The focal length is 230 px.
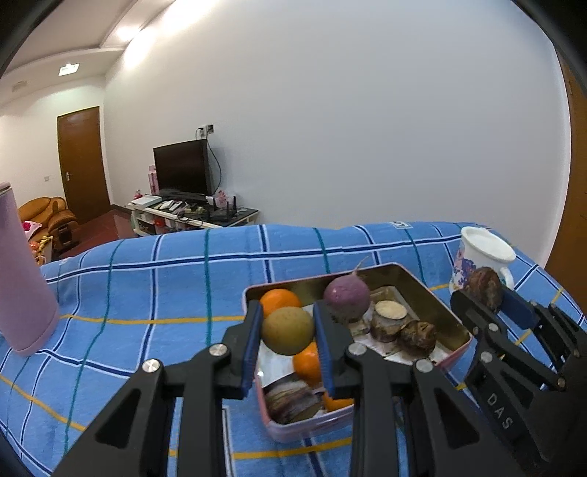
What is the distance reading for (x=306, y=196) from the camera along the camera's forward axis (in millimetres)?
1364

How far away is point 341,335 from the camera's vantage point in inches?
3.49

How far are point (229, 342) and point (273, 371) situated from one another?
12.8cm

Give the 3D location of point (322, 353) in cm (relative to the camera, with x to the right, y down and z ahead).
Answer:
(1.4, 4.2, 8.4)

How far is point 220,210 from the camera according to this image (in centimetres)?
146.0

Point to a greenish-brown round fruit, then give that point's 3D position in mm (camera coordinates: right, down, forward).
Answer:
(288, 330), at (1, 37, 100)

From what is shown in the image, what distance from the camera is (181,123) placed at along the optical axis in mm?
1619

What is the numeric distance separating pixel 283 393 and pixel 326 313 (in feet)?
0.257

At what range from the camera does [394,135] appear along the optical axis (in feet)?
3.131

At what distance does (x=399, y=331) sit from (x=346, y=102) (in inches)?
47.71

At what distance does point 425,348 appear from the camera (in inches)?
6.85

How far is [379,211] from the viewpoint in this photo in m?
1.173

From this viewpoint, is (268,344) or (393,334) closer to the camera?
(268,344)

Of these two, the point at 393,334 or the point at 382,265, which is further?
the point at 382,265

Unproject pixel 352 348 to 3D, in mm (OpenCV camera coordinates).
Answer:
(25, 37, 78)

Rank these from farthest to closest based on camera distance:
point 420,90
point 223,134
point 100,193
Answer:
point 100,193 > point 223,134 > point 420,90

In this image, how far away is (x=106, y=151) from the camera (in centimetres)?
268.7

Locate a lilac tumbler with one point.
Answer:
(22,272)

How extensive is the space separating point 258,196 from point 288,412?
1512mm
